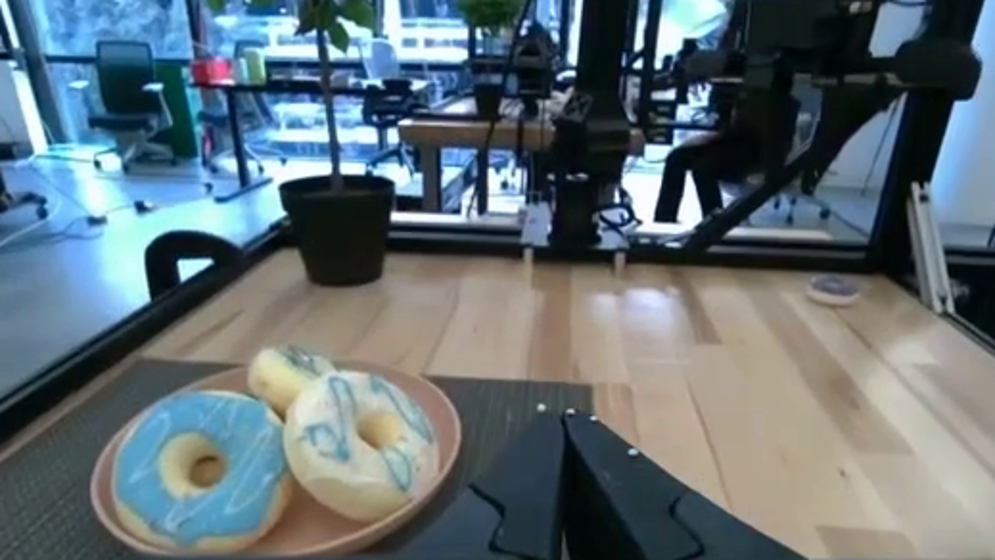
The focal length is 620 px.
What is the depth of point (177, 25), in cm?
413.4
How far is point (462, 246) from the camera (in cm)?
75.0
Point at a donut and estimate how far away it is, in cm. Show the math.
Pixel: (204, 482)
Opposite edges: (114, 471), (286, 471)
Apparent span = 286 - 114 = 172 px
Real span ≈ 7.7 cm
Distance = focal length · real span / apparent span = 620 · 7.7 / 172 = 27.8 cm
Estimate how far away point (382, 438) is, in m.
0.325
